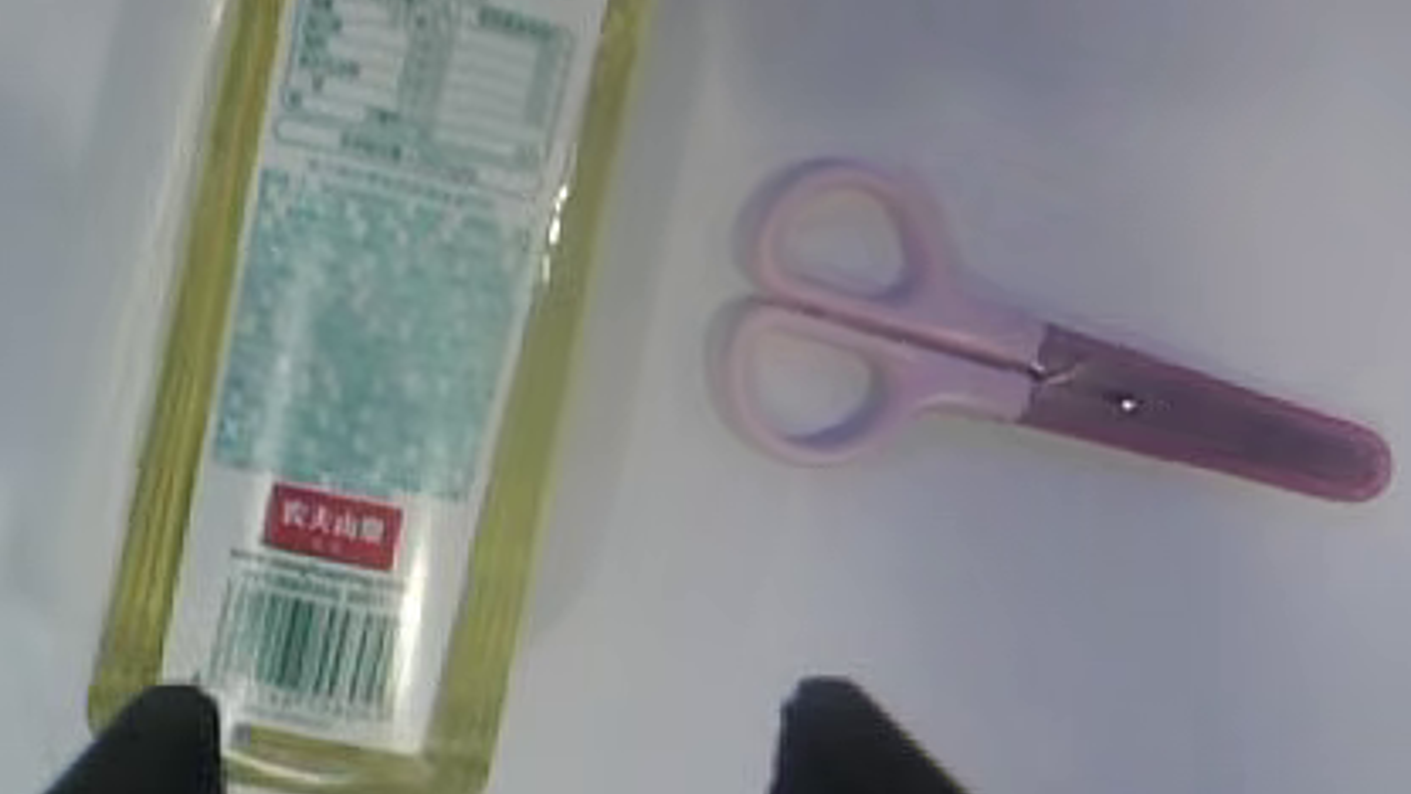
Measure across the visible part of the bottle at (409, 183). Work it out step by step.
True span ≈ 5.6 cm
Opposite edges: (203, 140), (595, 222)
Span in the image = √((595 - 203)² + (222 - 140)²) = 400 px
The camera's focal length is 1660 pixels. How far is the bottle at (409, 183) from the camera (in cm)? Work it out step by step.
Distance from the camera = focal length × true span / span in the image = 1660 × 5.6 / 400 = 23.2 cm
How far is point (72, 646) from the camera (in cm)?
28.4
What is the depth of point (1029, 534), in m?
0.301
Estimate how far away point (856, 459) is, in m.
0.297
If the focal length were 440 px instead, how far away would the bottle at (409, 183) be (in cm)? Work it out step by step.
Distance from the camera = focal length × true span / span in the image = 440 × 5.6 / 400 = 6.2 cm
